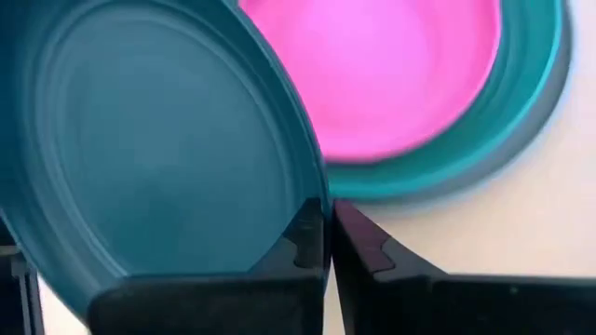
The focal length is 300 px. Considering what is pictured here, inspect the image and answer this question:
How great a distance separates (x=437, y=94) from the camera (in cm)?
22.4

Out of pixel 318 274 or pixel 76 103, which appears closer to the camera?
pixel 318 274

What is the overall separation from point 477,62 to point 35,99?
275mm

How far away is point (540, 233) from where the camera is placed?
20.5 centimetres

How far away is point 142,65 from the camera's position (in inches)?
5.01

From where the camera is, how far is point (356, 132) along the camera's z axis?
0.234 meters

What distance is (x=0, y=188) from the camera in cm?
15.0

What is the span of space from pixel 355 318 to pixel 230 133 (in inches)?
3.23

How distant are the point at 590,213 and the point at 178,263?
0.261 metres

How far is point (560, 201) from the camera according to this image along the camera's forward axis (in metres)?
0.206

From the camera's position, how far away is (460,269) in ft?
0.694

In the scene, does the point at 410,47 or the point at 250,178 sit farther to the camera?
the point at 410,47

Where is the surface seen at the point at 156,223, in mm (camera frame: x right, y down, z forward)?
(-67, 28, 144)

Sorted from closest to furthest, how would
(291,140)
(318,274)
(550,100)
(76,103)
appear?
1. (318,274)
2. (291,140)
3. (76,103)
4. (550,100)

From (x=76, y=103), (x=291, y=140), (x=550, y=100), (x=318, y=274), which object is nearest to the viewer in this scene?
(x=318, y=274)

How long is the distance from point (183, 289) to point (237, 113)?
94 millimetres

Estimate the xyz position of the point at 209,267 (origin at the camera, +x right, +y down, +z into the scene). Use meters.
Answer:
(-0.040, 0.047, 0.138)

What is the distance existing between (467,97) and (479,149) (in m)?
0.038

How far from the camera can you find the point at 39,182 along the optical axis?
0.514 ft

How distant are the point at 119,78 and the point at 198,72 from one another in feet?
0.133

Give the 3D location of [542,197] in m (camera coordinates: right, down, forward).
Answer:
(0.172, 0.022, 0.209)

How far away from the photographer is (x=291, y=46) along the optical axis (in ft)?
0.865

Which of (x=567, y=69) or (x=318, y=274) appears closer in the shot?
(x=318, y=274)
